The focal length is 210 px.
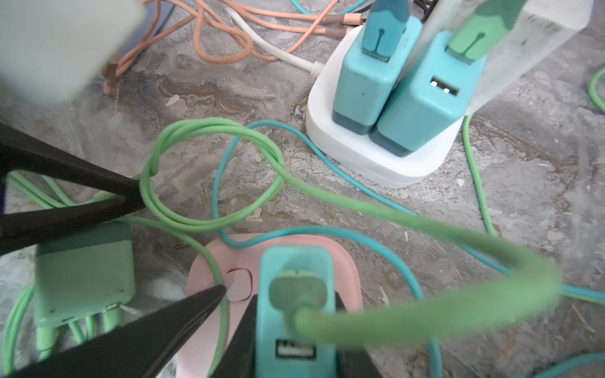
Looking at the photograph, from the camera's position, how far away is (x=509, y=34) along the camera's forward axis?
9.5 cm

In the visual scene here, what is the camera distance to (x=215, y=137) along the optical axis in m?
0.173

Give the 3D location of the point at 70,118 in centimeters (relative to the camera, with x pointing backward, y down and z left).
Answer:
(-18.0, -5.3, 18.5)

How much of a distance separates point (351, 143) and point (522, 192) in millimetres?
137

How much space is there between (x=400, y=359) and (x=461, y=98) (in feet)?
0.469

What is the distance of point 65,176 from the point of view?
0.328ft

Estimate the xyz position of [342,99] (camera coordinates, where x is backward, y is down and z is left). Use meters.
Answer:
(-0.115, -0.043, -0.029)

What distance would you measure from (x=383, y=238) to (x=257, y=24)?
0.209 metres

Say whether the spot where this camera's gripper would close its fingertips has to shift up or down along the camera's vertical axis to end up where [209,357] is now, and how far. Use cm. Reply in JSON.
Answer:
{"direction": "down", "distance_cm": 3.2}

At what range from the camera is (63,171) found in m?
0.098

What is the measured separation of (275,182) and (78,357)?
0.106 metres

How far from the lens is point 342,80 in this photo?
4.15 inches

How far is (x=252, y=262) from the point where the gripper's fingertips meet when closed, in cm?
3.2

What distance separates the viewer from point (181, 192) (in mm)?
162

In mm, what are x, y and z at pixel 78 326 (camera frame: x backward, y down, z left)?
(-138, 87, 136)

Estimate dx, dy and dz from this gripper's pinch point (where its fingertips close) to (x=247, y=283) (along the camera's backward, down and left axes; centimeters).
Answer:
(-2.2, 0.0, 2.1)

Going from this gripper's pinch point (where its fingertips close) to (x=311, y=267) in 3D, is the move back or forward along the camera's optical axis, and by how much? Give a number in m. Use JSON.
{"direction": "back", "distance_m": 0.024}

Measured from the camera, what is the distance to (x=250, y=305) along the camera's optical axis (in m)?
0.084

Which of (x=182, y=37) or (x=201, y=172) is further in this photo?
(x=182, y=37)

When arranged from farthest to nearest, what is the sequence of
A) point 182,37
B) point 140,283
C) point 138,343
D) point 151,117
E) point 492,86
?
point 182,37
point 151,117
point 140,283
point 492,86
point 138,343

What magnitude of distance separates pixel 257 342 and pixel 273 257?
24 millimetres

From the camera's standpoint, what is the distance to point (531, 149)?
164 mm

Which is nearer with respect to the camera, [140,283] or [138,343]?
[138,343]

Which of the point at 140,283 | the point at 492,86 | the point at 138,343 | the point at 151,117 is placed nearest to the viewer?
the point at 138,343

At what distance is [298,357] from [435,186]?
0.494ft

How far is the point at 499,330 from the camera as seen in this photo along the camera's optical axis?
0.133 metres

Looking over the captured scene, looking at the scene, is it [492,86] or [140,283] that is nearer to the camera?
[492,86]
